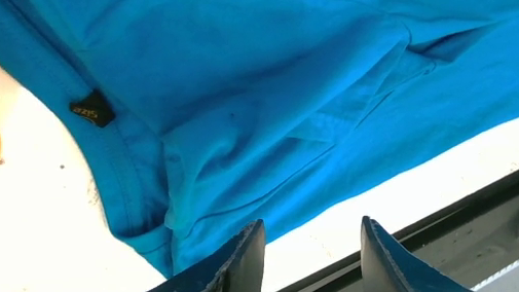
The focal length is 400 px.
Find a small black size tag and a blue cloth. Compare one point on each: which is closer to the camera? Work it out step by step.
Small black size tag: at (94, 109), depth ≈ 20.4 cm
Blue cloth: at (279, 69), depth ≈ 23.8 cm
Comparison: 20.4 < 23.8
Answer: small black size tag
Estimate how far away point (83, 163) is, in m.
0.221
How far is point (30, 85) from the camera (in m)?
0.191
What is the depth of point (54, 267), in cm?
24.1
